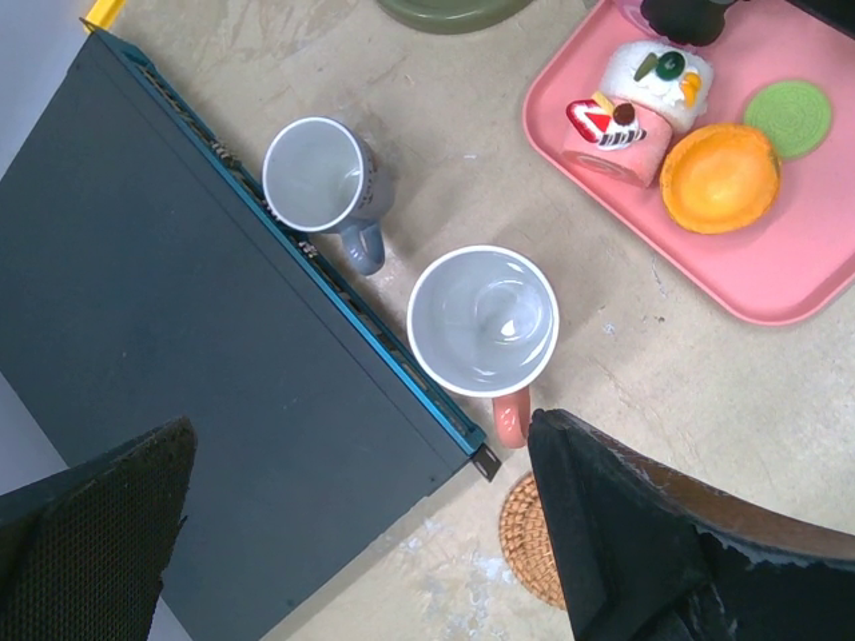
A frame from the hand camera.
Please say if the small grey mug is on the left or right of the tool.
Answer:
For the small grey mug, it's left.
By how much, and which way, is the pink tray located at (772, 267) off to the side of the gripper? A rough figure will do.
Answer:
0.23 meters to the right or so.
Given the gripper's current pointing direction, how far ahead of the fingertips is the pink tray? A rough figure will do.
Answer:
Estimated 0.18 meters.
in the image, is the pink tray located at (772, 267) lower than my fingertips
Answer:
No.
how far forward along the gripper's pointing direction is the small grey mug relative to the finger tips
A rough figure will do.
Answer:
0.22 meters in the pointing direction.
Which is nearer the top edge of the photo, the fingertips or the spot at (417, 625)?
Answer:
The fingertips are nearer the top of the photo than the spot at (417, 625).
